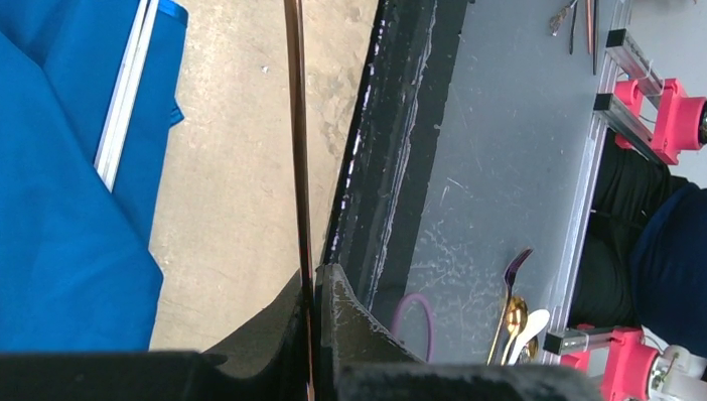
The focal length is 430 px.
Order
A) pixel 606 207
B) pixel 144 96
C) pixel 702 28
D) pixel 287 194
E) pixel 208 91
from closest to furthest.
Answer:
pixel 144 96, pixel 208 91, pixel 287 194, pixel 606 207, pixel 702 28

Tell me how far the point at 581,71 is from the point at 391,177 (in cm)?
45.8

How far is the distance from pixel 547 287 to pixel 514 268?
133 millimetres

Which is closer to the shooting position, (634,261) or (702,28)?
(634,261)

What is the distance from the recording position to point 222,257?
325 millimetres

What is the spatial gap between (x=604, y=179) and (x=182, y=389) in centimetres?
107.5

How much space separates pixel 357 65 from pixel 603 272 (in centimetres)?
81.2

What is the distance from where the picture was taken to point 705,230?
37.47 inches

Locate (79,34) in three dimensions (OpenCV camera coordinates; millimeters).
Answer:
(-141, -85, 216)

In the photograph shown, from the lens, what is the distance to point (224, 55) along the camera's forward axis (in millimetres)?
307

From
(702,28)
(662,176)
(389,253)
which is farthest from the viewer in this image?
(702,28)

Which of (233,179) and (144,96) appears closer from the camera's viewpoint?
(144,96)

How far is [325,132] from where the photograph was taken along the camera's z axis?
37.8 cm

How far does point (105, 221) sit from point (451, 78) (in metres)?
0.373

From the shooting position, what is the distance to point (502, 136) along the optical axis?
1.839ft

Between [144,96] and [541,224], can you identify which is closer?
[144,96]

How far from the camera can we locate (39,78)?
0.204 metres

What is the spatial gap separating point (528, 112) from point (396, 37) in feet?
0.894

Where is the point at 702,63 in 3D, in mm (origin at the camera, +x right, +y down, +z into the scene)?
(1701, -665, 2127)

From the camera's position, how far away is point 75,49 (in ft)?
0.709

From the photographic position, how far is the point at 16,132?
20.2cm

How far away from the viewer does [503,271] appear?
0.608 meters

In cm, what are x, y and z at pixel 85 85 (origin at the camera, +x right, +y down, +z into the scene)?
(-14.3, -6.1, 22.5)
